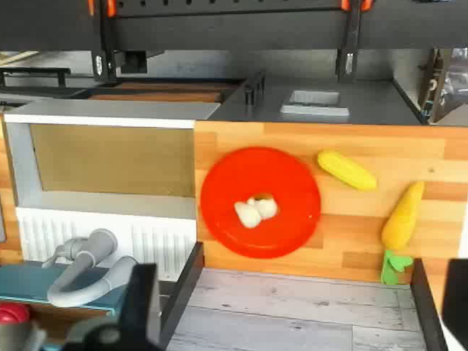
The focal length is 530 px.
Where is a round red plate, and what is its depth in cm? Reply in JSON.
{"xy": [286, 178], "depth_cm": 76.0}
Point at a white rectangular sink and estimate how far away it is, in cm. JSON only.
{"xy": [114, 111], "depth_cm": 86.7}
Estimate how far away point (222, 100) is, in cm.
96.4
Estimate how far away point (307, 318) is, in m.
0.727
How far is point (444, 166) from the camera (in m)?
0.726
